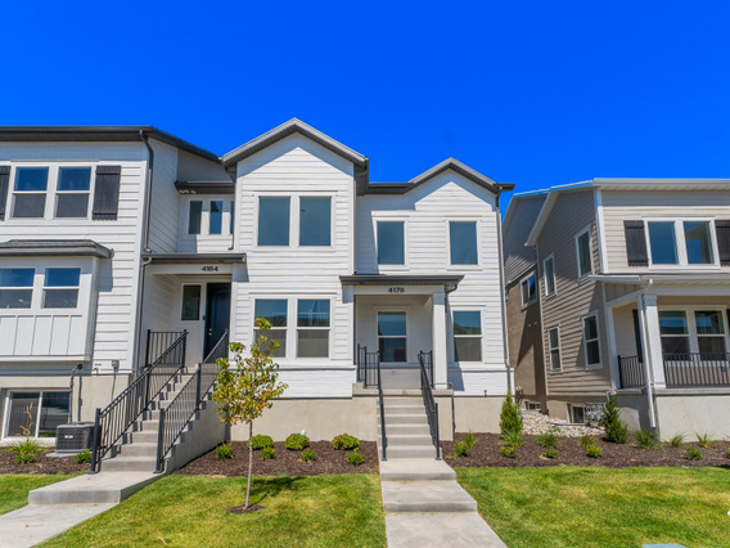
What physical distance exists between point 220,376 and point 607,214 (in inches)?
494

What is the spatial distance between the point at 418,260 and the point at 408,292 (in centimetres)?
219

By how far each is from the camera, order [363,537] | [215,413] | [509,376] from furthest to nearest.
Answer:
1. [509,376]
2. [215,413]
3. [363,537]

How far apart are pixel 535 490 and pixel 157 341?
9.91m

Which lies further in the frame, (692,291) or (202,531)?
(692,291)

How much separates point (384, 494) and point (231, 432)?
5962 mm

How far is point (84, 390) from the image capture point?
39.6 feet

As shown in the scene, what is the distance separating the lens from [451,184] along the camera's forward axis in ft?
52.2

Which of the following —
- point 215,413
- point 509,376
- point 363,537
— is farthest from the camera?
point 509,376

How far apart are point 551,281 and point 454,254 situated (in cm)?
547

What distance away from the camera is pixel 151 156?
13522mm

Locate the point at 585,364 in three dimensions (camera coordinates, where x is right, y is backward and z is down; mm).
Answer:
(6998, -16073, 2875)

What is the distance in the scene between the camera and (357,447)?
11.1 m

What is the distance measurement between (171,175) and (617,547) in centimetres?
1391

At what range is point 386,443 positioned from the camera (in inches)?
392

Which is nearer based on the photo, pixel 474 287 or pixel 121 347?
pixel 121 347

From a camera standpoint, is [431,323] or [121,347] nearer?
[121,347]

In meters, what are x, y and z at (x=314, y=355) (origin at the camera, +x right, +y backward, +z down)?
(-1.30, -13.01, 2.09)

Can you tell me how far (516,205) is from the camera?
72.6 feet

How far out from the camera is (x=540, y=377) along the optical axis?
64.0 ft

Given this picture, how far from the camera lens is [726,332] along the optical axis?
1444 centimetres

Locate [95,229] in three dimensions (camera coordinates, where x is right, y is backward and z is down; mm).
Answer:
(-6864, -12982, -1131)

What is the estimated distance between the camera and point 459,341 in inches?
585
